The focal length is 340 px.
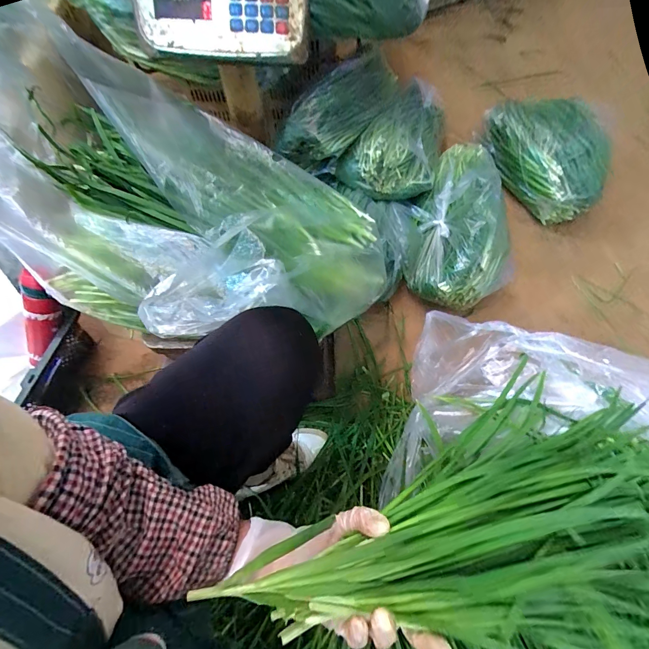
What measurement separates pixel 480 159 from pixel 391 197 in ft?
0.904

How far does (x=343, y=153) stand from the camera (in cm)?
89.3

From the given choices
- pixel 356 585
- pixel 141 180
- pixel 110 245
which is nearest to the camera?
pixel 356 585

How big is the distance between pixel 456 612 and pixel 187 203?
557mm

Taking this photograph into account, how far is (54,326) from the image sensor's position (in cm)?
68.5

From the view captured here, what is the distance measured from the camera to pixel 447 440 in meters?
0.464

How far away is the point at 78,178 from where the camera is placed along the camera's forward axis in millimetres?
485

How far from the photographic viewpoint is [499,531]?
308mm

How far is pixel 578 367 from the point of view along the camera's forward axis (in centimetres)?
50.3

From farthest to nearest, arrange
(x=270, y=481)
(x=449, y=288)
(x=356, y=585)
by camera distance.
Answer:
(x=449, y=288), (x=270, y=481), (x=356, y=585)

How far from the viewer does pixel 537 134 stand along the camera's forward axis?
899 millimetres

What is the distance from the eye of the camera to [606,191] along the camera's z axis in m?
1.030

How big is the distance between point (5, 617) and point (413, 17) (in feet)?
3.695

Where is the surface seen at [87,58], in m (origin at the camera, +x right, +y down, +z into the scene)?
(-0.319, -0.359, 0.458)

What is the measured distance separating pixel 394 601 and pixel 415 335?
627 mm

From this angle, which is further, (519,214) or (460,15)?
(460,15)

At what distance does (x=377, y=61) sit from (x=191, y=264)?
86.1cm

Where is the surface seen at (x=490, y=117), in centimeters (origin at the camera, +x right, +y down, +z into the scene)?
(49.5, -61.8, 101.4)

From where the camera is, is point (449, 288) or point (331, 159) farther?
point (331, 159)

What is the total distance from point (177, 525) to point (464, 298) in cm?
70.3

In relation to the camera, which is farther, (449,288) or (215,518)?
(449,288)

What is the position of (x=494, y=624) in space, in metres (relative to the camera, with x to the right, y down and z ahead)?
(0.146, 0.258, 0.292)

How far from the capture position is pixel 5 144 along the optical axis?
0.428 m
